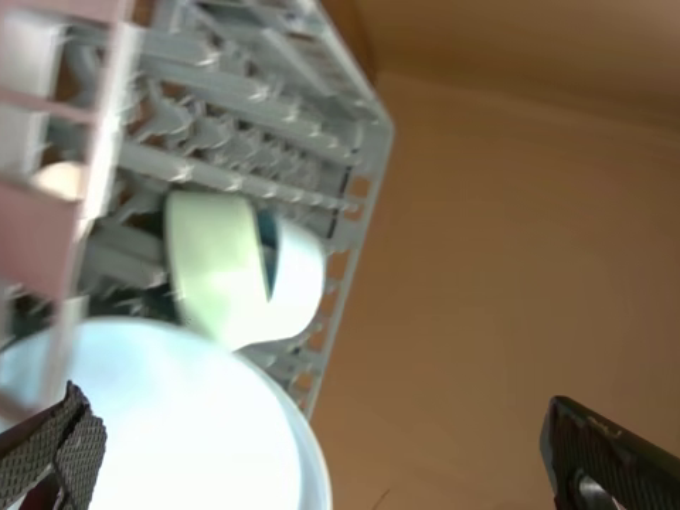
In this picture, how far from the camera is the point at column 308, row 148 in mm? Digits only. 461
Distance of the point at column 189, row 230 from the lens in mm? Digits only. 272
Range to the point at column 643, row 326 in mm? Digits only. 694
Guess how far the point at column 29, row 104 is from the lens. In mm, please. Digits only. 155
